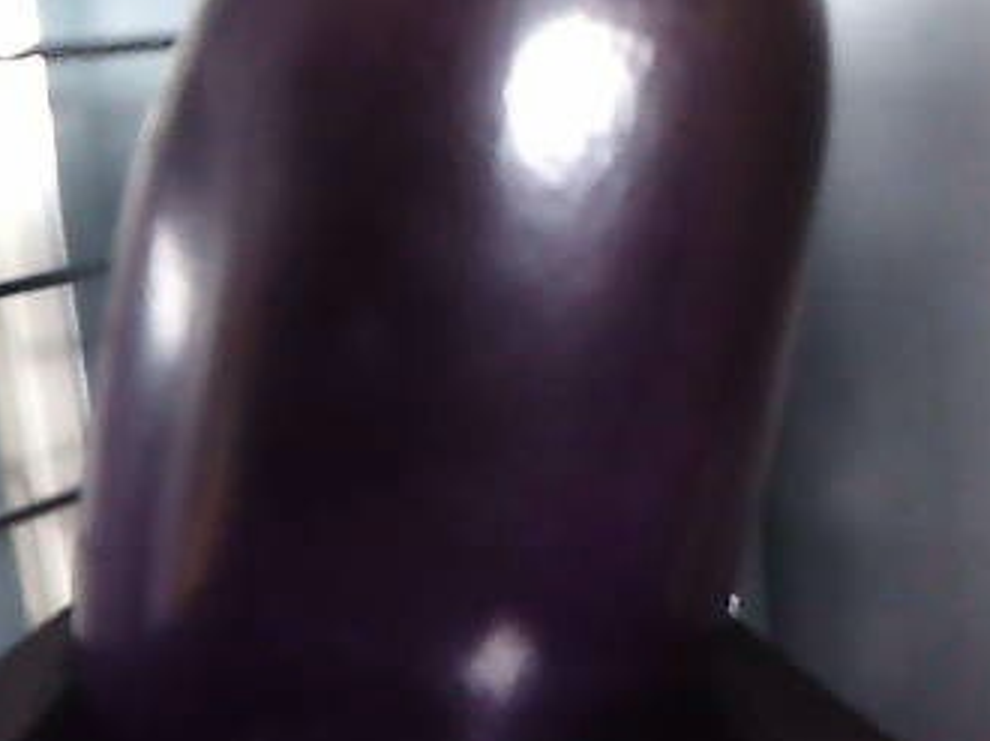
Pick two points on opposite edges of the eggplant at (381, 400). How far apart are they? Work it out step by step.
Actual size ≈ 4.8 cm
Opposite edges: (104, 344), (753, 476)
Apparent size = √((753 - 104)² + (476 - 344)²) = 662 px
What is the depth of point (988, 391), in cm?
28.5
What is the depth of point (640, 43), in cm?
8.4
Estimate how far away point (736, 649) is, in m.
0.105
